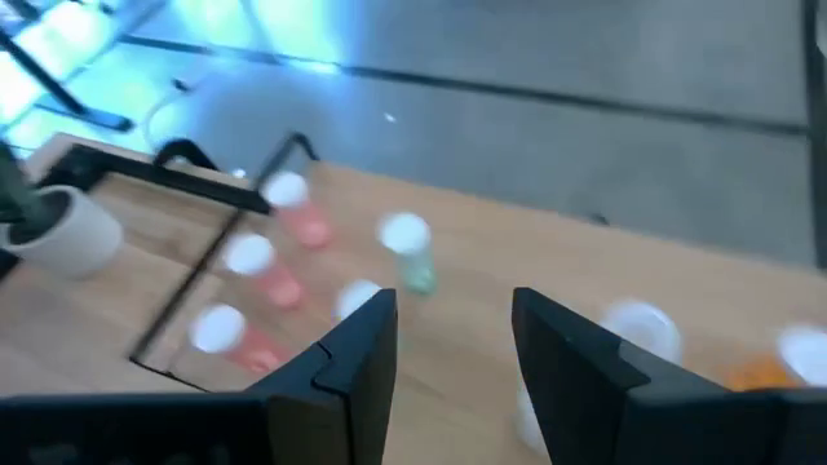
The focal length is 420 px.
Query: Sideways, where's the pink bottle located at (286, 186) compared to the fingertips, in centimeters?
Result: Left 9.9 cm
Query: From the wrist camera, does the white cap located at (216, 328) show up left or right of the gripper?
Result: Left
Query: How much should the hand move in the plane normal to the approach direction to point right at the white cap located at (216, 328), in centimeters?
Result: Left 12.1 cm and down 7.0 cm
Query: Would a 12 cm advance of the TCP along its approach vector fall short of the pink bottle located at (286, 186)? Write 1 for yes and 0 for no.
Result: 1
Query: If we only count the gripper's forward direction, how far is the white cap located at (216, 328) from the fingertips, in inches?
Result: 3.7 in
